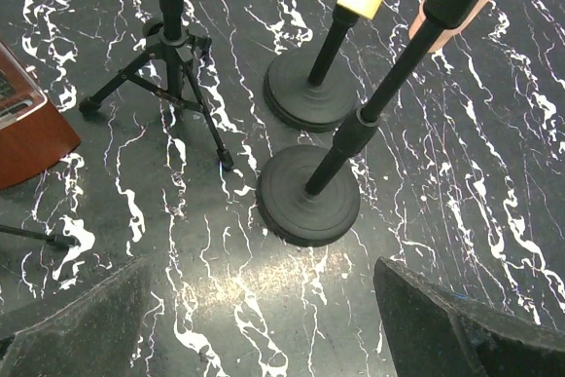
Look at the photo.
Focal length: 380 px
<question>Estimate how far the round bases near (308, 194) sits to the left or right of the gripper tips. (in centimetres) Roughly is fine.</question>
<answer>Right 4 centimetres.</answer>
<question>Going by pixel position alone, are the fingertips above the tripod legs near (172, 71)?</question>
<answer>No.</answer>
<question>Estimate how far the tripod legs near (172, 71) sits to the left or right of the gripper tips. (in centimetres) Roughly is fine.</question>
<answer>Left 9 centimetres.</answer>
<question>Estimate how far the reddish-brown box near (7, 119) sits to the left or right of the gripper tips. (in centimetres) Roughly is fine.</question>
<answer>Left 21 centimetres.</answer>
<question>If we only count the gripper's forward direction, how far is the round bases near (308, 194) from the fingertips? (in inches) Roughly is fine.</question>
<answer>About 7 inches.</answer>
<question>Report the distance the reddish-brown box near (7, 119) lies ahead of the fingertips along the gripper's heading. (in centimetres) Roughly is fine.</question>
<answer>About 17 centimetres.</answer>
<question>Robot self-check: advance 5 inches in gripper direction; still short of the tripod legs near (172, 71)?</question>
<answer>Yes.</answer>
